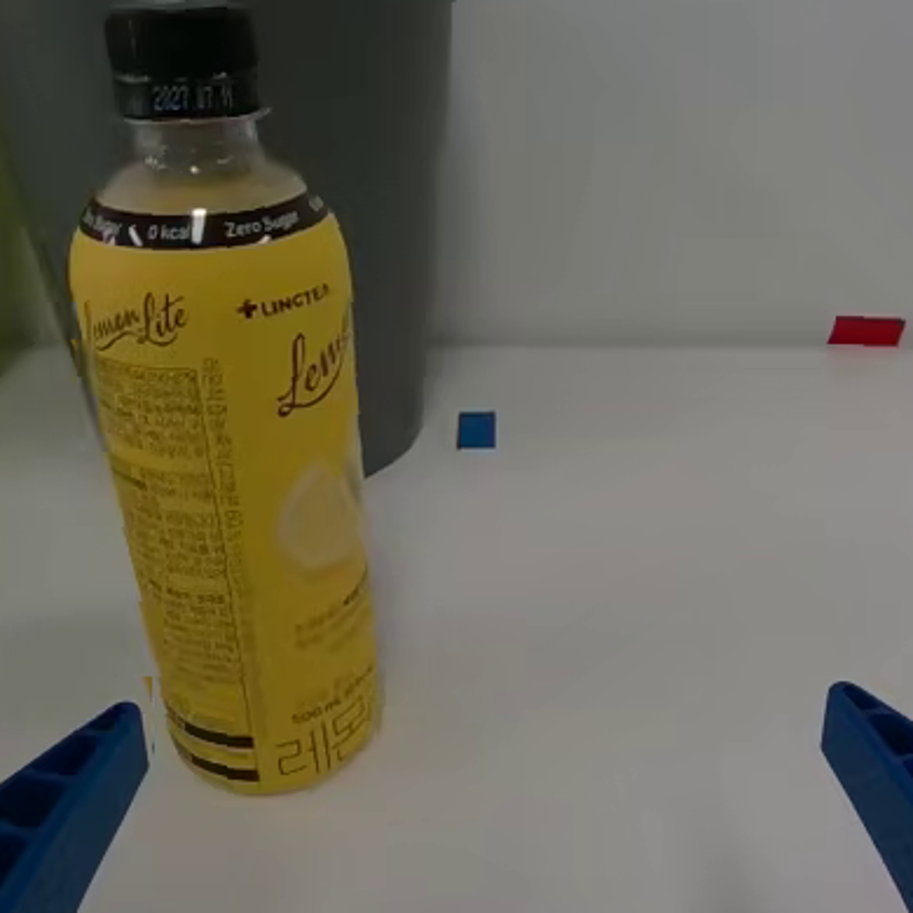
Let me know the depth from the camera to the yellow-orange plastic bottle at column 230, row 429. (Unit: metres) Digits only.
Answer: 0.20
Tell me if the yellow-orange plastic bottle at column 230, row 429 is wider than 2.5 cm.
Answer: Yes
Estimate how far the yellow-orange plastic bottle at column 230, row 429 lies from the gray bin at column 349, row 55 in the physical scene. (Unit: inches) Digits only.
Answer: 7
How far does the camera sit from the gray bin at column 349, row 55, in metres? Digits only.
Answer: 0.31
